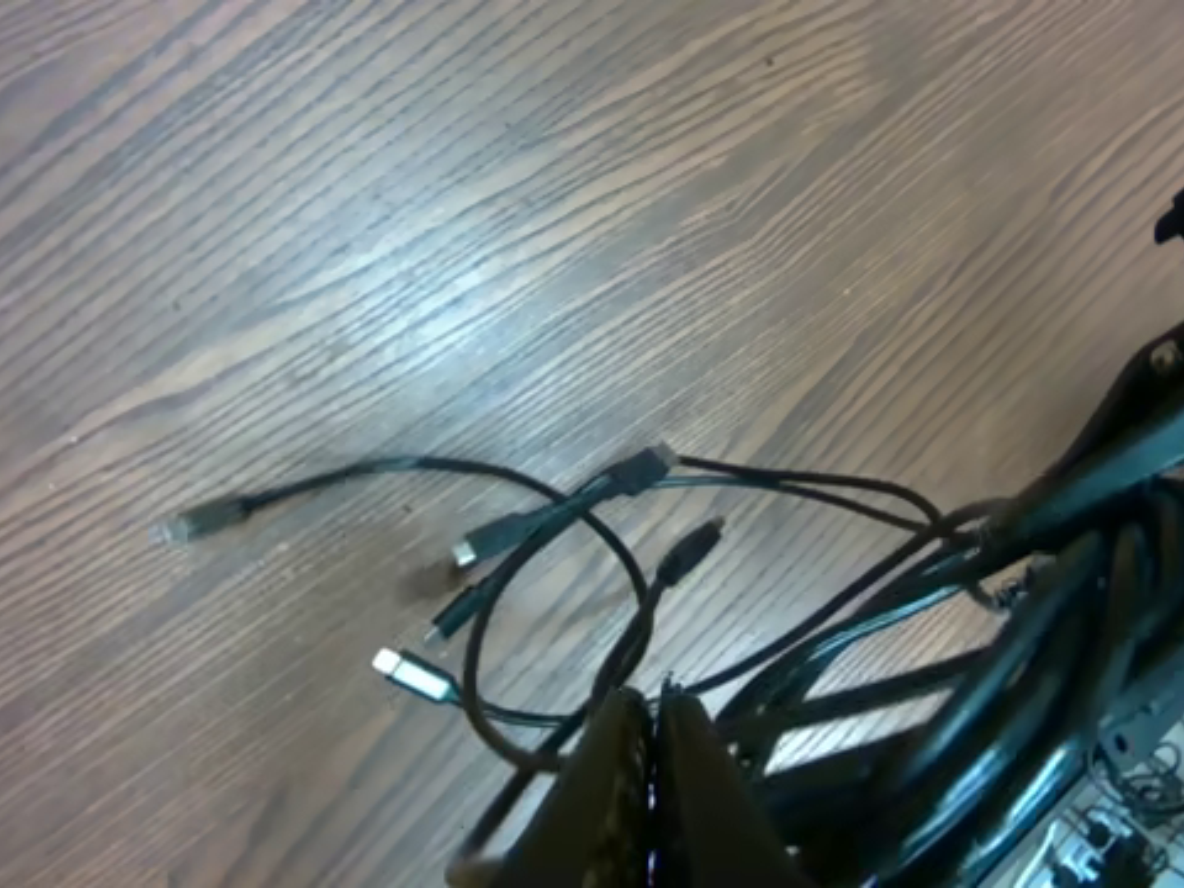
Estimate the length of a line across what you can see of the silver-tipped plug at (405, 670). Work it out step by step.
Physical span ≈ 3.9 cm
Edges: (376, 656), (458, 697)
Span in the image = √((458 - 376)² + (697 - 656)²) = 92 px
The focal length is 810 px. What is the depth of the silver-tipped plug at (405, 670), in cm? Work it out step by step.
Distance = focal length × physical span / span in the image = 810 × 3.9 / 92 = 34.3 cm
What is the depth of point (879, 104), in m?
0.411
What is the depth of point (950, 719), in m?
0.102
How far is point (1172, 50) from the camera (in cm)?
46.7
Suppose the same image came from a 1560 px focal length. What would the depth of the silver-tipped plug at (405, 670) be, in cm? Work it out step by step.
Distance = focal length × physical span / span in the image = 1560 × 3.9 / 92 = 66.1 cm
